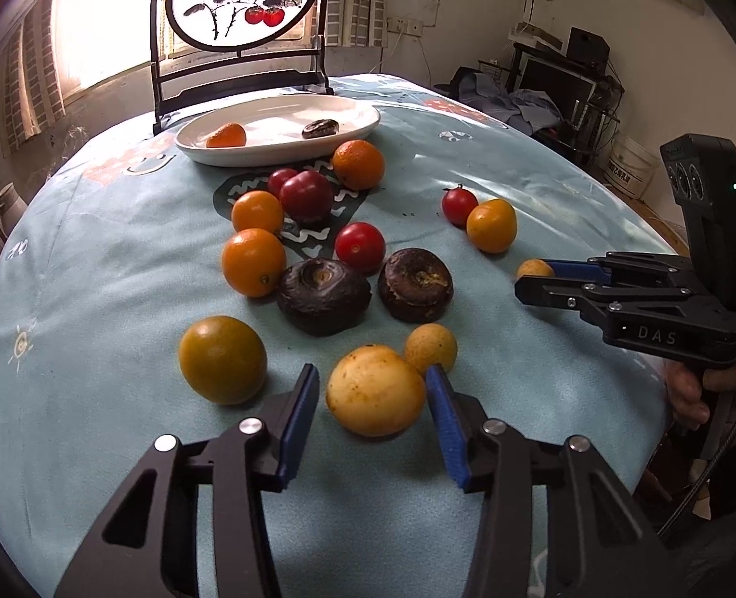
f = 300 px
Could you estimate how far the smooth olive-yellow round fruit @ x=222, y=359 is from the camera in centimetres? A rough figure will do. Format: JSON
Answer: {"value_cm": 10}
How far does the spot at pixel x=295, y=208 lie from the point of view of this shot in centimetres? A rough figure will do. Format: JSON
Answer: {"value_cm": 19}
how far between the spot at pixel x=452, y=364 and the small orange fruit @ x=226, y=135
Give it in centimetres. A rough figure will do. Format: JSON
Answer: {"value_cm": 29}
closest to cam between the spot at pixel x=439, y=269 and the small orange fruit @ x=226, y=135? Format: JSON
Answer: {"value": "spot at pixel x=439, y=269"}
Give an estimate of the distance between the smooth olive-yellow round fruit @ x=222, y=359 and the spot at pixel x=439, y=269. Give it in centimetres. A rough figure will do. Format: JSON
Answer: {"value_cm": 12}
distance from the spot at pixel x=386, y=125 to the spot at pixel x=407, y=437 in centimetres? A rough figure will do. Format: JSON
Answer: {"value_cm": 40}
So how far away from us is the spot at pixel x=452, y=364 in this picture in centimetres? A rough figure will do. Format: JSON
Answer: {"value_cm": 13}
